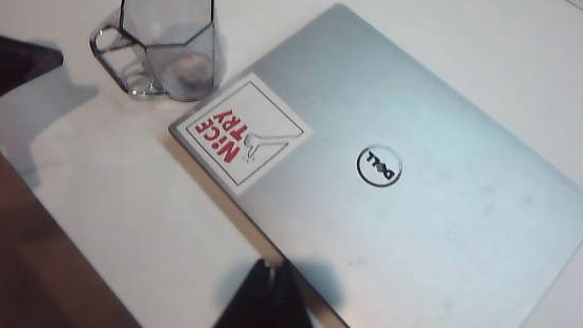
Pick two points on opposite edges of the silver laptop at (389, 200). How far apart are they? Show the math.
True size: about 31.6 cm
Endpoints: (236, 80), (530, 310)
Apparent size = sqrt((530 - 236)^2 + (310 - 80)^2) = 373 px
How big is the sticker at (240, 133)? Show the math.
True size: about 9.0 cm
Endpoints: (205, 163), (281, 100)
Apparent size = sqrt((281 - 205)^2 + (163 - 100)^2) = 99 px
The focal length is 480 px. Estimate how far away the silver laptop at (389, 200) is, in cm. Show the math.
Distance from the camera = focal length * true size / apparent size = 480 * 31.6 / 373 = 40.7 cm
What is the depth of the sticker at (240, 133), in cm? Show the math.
Distance from the camera = focal length * true size / apparent size = 480 * 9.0 / 99 = 43.6 cm
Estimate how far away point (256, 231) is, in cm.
41.1
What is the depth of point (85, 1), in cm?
53.7
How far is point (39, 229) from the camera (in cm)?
115.6
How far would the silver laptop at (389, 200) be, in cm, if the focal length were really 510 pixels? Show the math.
Distance from the camera = focal length * true size / apparent size = 510 * 31.6 / 373 = 43.2 cm
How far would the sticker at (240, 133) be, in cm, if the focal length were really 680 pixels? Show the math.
Distance from the camera = focal length * true size / apparent size = 680 * 9.0 / 99 = 61.8 cm
